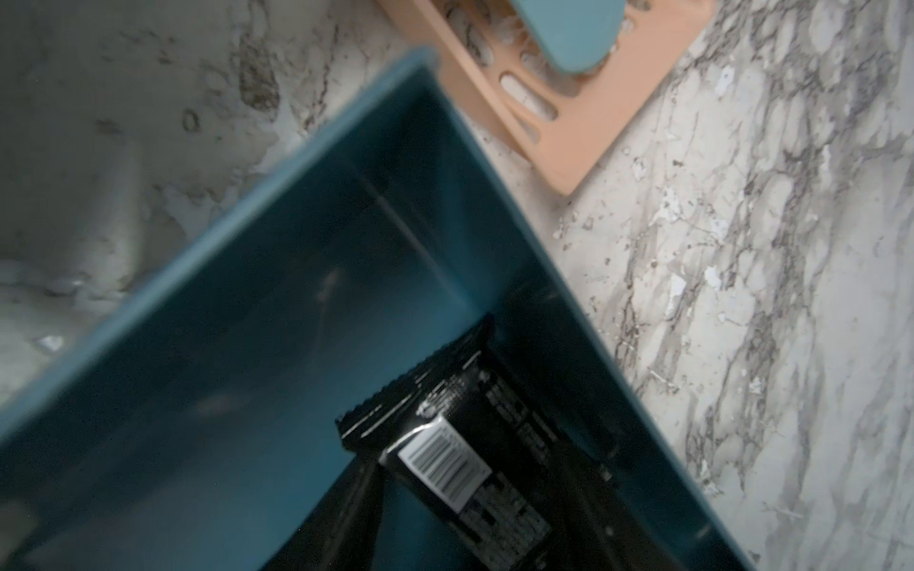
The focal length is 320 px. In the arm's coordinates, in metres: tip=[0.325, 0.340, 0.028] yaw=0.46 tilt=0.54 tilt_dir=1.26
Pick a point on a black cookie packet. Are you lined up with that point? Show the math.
Black cookie packet: pixel (464, 445)
Going straight down, the gripper lands at: (444, 438)
Offset right in the image: about -0.001 m
Offset up in the image: about 0.009 m (measured in the arm's xy plane; from this camera angle, the point appears below the landing spot)
Image right, in the arm's axes = (cos(yaw), sin(yaw)) = (cos(0.46), sin(0.46)) = (0.896, 0.444)
Image up, in the arm's axes = (-sin(yaw), cos(yaw)) = (-0.444, 0.896)
Move = offset right * image right + offset up * image up = -0.001 * (0.896, 0.444) + 0.009 * (-0.444, 0.896) = (-0.005, 0.008) m
New position = tip + move = (0.325, 0.340) + (-0.005, 0.008) = (0.320, 0.348) m
Distance to move = sqrt((-0.005)^2 + 0.008^2) = 0.009 m
Lined up (within 0.02 m)? 0.009 < 0.02, so yes
